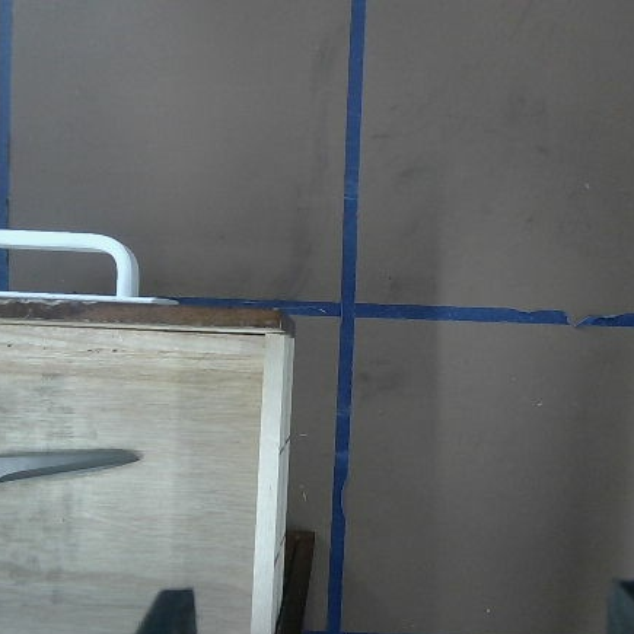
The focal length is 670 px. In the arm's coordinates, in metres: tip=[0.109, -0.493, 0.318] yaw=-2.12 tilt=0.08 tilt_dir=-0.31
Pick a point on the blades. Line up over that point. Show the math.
Blades: pixel (40, 467)
Where the gripper would land: (374, 424)
Error right in the picture ~ -0.174 m
Error up in the picture ~ -0.002 m
Picture right, in the arm's axes = (cos(yaw), sin(yaw)) = (cos(-2.12), sin(-2.12)) = (-0.522, -0.853)
Picture up, in the arm's axes = (-sin(yaw), cos(yaw)) = (0.853, -0.522)
Move = error right * picture right + error up * picture up = -0.174 * (-0.522, -0.853) + (-0.002) * (0.853, -0.522) = (0.089, 0.149) m
Target = tip + move = (0.109, -0.493) + (0.089, 0.149) = (0.198, -0.344) m
Distance to move = sqrt(0.089**2 + 0.149**2) = 0.174 m
Lined up already (within 0.02 m)? 0.174 >= 0.02, so no
